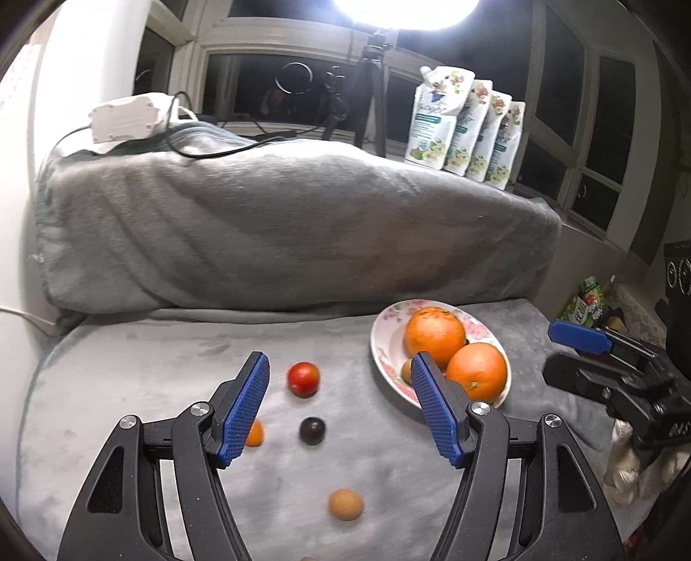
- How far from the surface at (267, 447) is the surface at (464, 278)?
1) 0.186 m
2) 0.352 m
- 2
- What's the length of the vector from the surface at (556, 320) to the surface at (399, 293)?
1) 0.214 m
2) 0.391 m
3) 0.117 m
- 1
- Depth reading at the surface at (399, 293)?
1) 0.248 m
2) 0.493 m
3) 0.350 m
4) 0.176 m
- 3
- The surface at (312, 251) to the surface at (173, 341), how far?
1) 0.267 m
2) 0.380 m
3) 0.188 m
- 3
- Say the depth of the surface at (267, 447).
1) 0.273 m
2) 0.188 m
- 2
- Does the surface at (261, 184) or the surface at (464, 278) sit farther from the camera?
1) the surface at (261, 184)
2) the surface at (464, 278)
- 2
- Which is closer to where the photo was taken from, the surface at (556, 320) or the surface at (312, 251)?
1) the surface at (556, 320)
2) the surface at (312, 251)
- 1
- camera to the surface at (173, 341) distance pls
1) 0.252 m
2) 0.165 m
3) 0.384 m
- 1
